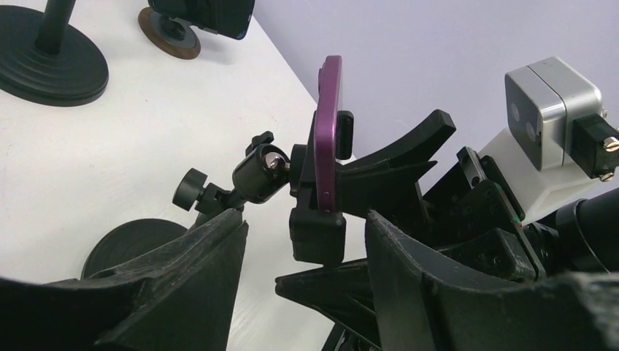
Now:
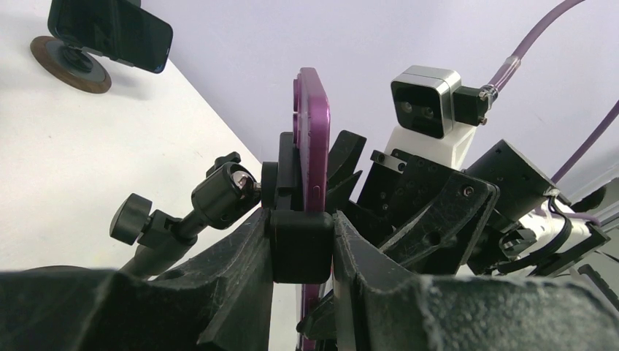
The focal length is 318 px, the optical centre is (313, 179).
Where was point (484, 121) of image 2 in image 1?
moved
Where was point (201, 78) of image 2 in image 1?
[284, 40]
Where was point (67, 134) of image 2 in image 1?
[160, 97]
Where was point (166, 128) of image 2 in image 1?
[246, 92]
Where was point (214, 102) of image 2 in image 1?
[296, 64]
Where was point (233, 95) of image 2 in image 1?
[314, 58]
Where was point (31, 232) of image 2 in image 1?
[128, 182]
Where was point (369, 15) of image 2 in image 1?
out of view
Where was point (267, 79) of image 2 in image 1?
[349, 42]
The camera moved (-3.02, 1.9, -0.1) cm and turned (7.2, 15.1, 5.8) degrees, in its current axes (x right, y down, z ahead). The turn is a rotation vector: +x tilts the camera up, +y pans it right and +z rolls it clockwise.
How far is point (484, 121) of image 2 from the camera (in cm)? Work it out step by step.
Match in image 1: it moved, so can't triangulate
Depth by eye: about 20.0 cm
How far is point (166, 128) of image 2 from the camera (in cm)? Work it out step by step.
Match in image 1: (246, 92)
Lens distortion: small
Corrected for the turn = (246, 92) rotated by (-7.2, -15.1, -5.8) degrees = (147, 140)
Parallax in x = 147 - 166 = -19 px
Pixels from centre = 147 - 313 = -166 px
Depth = (focal length * move right - pixels from centre * move ahead) / parallax = (318 * (-3.02) - (-166) * (-0.1)) / (-19) = (-960.36 - 16.6) / (-19) = -976.96 / (-19) = 51.4 cm
